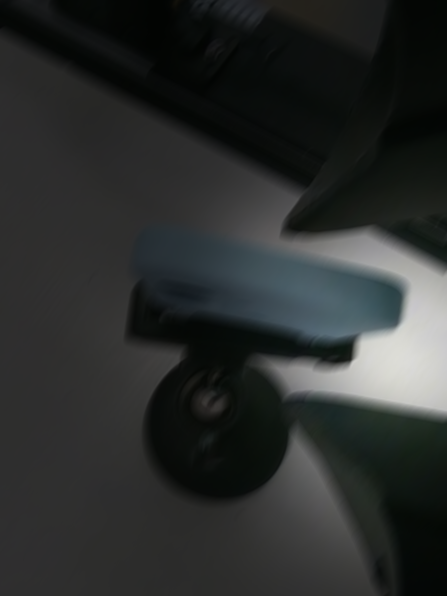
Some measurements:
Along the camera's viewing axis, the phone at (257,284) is 4.5in out.
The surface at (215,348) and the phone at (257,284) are 2.9in apart.
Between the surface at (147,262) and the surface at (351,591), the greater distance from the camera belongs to the surface at (351,591).
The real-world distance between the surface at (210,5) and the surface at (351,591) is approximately 22.0in.
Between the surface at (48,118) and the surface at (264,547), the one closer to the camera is the surface at (264,547).
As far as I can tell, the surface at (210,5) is 19.1in from the camera.
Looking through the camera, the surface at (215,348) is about 7.2in away.
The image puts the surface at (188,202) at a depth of 16.4in.
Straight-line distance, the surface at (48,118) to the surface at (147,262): 15.9in.
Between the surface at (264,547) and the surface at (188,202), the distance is 11.5in.
